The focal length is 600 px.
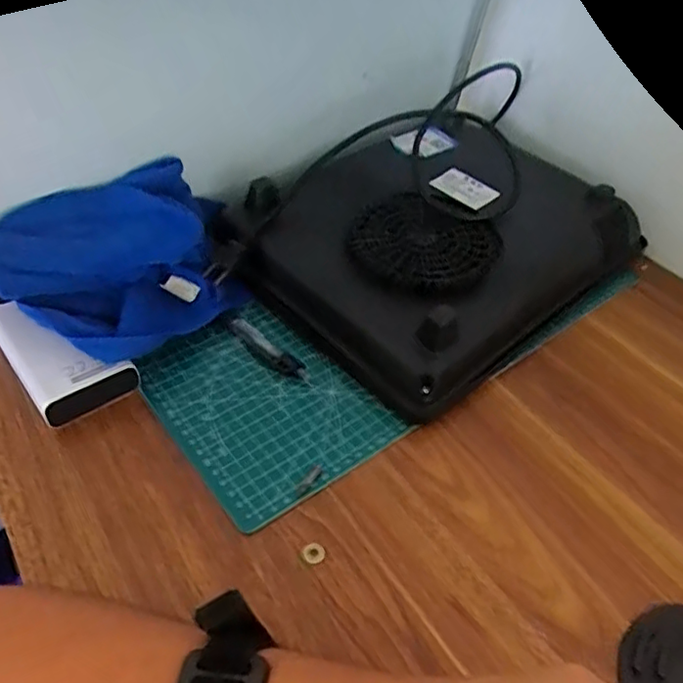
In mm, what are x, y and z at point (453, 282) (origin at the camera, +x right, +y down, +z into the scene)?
(87, -46, 467)

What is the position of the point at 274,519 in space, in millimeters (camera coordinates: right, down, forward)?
(-42, 110, 374)

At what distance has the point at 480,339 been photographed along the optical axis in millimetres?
455

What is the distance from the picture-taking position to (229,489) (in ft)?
1.262

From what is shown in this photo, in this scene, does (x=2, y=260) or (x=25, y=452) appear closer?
(x=25, y=452)

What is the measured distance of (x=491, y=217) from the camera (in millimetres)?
532

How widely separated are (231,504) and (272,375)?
0.358 feet

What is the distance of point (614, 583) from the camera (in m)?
0.358

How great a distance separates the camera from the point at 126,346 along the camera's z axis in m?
0.422

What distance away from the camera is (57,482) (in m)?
0.382

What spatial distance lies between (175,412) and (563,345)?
1.010ft

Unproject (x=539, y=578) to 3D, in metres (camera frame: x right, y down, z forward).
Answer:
(0.118, 0.141, 0.358)

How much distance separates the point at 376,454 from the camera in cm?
41.1

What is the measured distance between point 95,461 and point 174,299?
0.443 feet

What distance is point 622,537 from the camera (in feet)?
1.243

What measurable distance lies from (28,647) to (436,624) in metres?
0.204

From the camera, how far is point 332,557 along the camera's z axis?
0.359 metres

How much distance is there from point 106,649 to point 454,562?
19.9 cm

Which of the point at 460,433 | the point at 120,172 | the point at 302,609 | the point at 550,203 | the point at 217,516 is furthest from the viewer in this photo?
the point at 550,203

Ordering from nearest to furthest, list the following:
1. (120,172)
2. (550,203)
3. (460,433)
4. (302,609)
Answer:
(302,609) < (460,433) < (120,172) < (550,203)

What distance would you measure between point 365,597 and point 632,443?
0.742ft

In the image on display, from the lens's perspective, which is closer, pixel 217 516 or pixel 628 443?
pixel 217 516

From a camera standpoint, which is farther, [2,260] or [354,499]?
[2,260]
